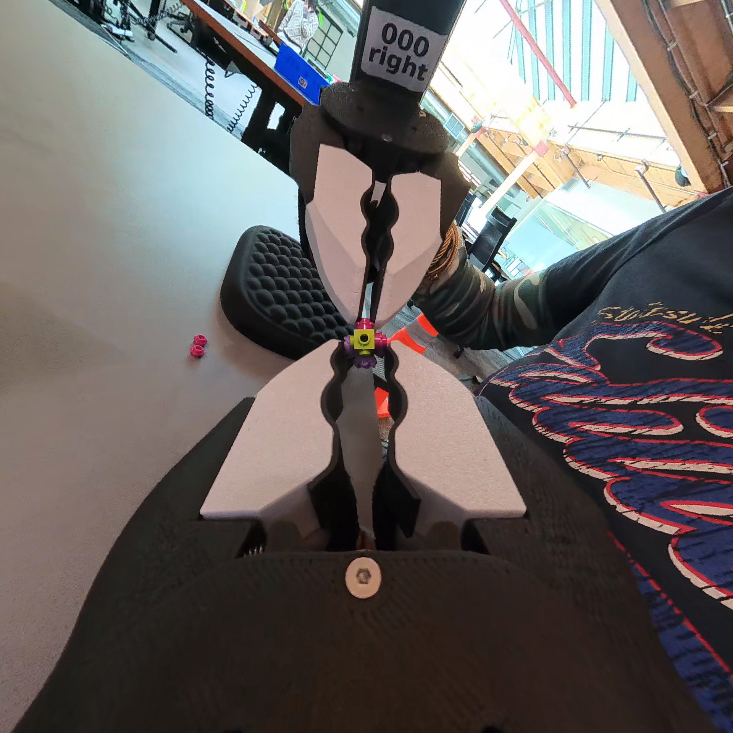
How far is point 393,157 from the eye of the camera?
0.16 m

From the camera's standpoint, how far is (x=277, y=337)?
0.733ft

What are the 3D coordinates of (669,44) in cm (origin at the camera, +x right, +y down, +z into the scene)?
(280.0, -297.7, 284.6)

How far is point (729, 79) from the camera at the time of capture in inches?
117.37

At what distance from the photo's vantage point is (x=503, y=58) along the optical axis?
4.75 metres

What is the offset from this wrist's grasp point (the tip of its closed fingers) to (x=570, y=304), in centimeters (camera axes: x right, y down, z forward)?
(21.5, -5.6, 18.0)

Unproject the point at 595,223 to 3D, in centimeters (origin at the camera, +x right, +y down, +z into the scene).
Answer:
(368.8, -230.4, 495.6)

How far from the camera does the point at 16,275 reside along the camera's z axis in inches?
5.97

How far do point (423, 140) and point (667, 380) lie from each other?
0.18 m

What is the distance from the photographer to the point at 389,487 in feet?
0.25

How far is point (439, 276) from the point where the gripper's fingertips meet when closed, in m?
0.20

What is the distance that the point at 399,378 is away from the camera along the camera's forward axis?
0.333 ft

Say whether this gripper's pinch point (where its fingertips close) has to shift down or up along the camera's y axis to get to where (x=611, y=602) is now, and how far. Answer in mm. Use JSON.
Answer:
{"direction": "down", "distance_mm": 48}

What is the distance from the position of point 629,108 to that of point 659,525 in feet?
20.61

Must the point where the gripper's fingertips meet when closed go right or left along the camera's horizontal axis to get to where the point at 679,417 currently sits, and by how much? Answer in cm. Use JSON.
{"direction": "right", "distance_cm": 14.7}

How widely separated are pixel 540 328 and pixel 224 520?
379 mm

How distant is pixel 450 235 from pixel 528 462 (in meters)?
0.25

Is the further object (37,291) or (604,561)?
(37,291)

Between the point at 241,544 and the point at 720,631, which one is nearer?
the point at 241,544

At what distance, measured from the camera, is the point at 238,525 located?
2.40 inches

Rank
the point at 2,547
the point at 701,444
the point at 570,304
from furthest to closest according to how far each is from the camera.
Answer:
the point at 570,304
the point at 701,444
the point at 2,547

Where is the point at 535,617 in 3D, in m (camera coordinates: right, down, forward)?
(0.025, 0.037, 0.045)

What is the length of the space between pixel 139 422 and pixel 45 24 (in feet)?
1.85

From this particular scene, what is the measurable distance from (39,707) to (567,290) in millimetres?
400

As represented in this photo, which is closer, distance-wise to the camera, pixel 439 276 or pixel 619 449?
pixel 619 449

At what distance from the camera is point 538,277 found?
35.6 centimetres

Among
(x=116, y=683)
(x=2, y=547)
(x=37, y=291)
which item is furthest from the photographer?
(x=37, y=291)
